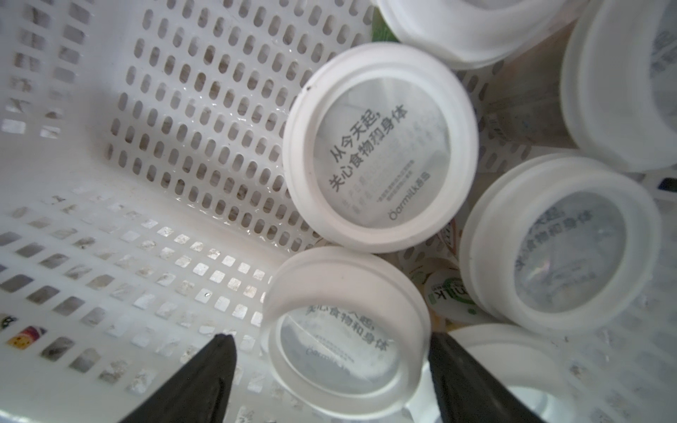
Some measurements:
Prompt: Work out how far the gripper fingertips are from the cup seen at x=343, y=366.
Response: about 1.2 centimeters

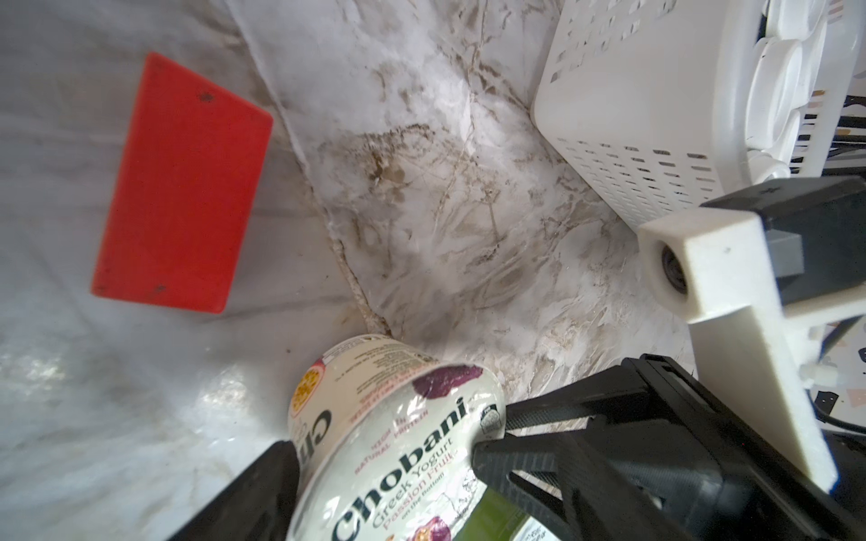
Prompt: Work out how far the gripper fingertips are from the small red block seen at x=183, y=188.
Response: about 9.8 centimeters

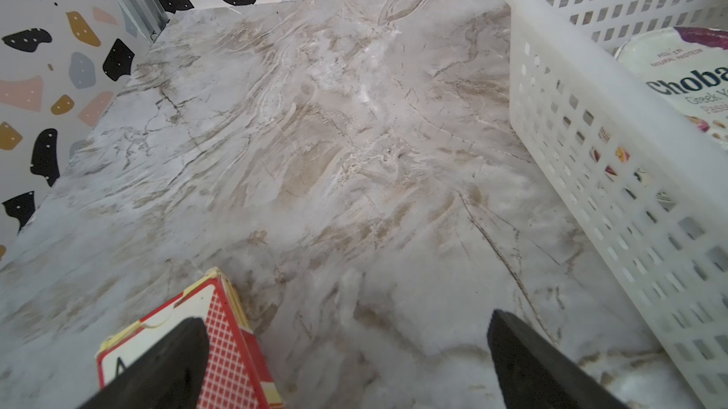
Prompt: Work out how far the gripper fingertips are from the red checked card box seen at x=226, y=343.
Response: about 8.1 centimeters

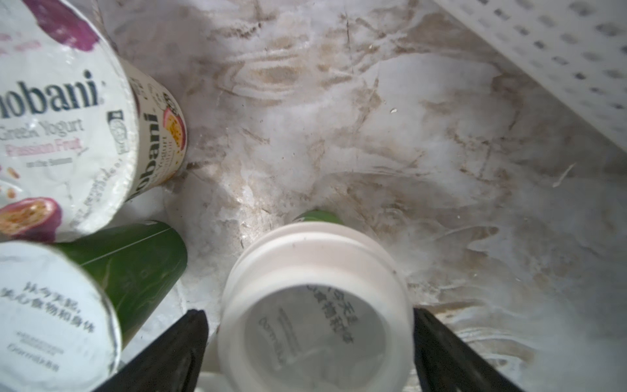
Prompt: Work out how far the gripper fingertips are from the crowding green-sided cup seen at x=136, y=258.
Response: about 9.3 centimeters

